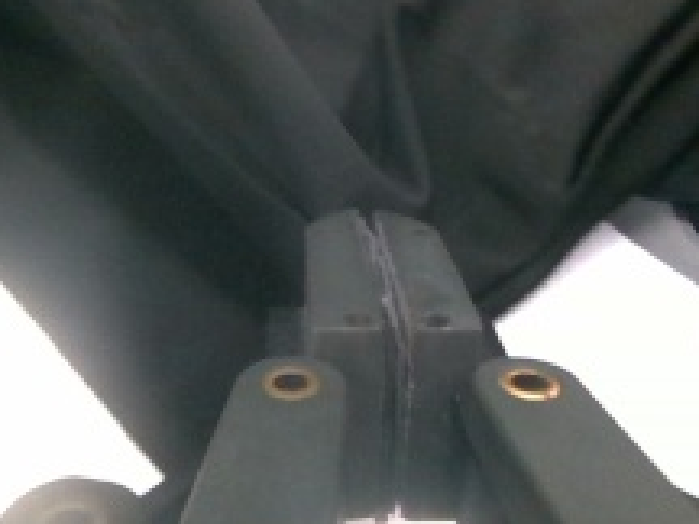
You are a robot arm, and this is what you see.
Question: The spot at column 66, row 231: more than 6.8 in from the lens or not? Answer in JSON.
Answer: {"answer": false}

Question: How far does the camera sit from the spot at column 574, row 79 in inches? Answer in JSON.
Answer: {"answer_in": 5.1}

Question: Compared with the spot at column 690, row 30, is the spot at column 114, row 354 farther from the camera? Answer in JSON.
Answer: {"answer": false}

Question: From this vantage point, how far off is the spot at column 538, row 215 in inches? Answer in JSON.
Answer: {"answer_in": 4.4}

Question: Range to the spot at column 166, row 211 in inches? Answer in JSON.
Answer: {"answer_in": 4.7}

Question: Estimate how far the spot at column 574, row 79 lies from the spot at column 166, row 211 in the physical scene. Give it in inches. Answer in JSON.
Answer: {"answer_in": 3.0}

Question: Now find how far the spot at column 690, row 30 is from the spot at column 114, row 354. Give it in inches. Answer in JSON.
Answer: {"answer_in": 4.5}

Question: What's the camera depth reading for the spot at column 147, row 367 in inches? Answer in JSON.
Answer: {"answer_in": 3.9}

